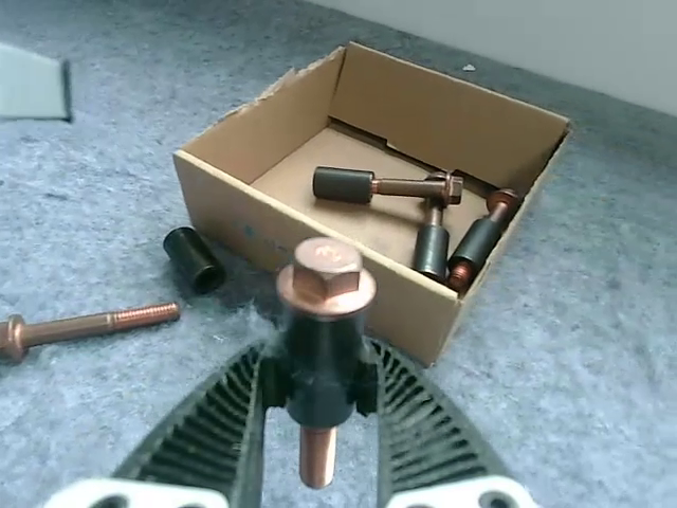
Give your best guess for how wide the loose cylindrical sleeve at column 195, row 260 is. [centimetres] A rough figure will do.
2
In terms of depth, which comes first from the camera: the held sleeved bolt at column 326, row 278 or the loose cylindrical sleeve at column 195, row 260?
held sleeved bolt
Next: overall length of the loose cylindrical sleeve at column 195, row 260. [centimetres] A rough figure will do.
4
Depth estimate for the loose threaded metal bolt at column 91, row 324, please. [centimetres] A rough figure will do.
21
